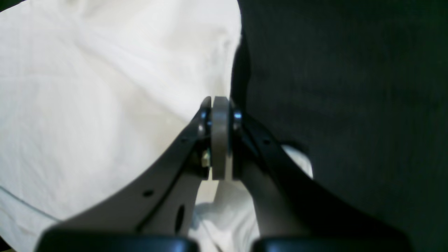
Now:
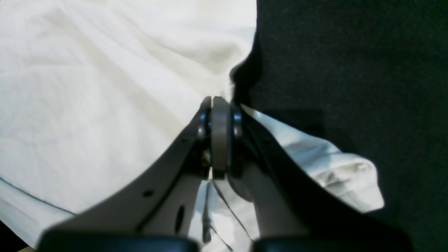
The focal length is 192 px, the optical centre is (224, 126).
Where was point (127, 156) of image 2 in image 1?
[108, 160]
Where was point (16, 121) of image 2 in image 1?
[5, 121]
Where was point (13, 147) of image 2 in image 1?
out of view
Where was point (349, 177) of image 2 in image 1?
hidden
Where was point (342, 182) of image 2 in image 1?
hidden
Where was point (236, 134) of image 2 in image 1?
on the gripper
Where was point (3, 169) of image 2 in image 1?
out of view
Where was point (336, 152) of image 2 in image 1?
hidden
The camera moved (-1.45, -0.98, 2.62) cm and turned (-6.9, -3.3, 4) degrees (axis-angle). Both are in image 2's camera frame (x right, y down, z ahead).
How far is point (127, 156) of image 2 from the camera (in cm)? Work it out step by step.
Same point in image 1: (108, 160)
Lens distortion: small
Without the rotation = (108, 160) rotated by (6.9, 3.3, -4) degrees = (126, 143)
Disparity in y = 143 - 156 = -13 px
Pixels from centre = 143 - 126 = 17 px
Depth = (focal length · move down - pixels from centre · move ahead) / disparity = (192 · (-0.98) - 17 · 2.62) / (-13) = (-188.16 - 44.54) / (-13) = -232.7 / (-13) = 17.9 cm
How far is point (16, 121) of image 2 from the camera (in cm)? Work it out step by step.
Same point in image 1: (5, 121)
Lens distortion: too large to triangulate
Depth ≈ 22.1 cm
